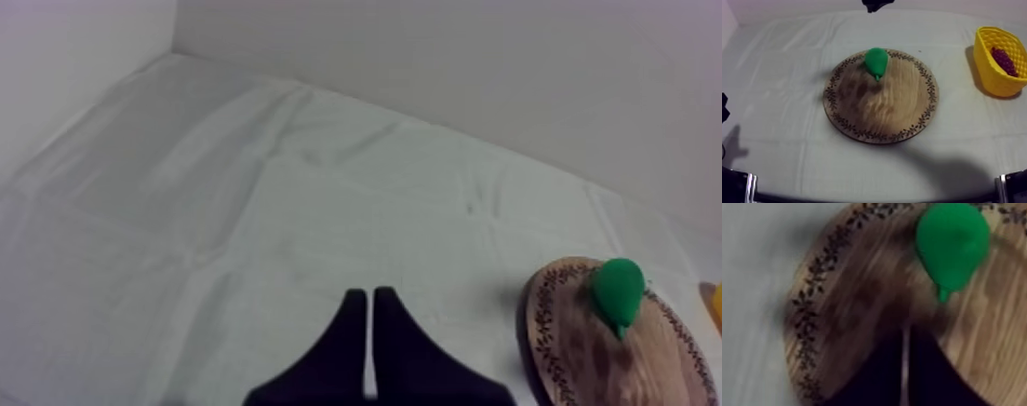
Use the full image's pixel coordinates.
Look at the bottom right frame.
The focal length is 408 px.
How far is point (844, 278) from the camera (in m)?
0.39
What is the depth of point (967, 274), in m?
0.35
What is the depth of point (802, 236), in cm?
39.8
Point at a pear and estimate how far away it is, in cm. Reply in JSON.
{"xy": [952, 242], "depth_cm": 33.3}
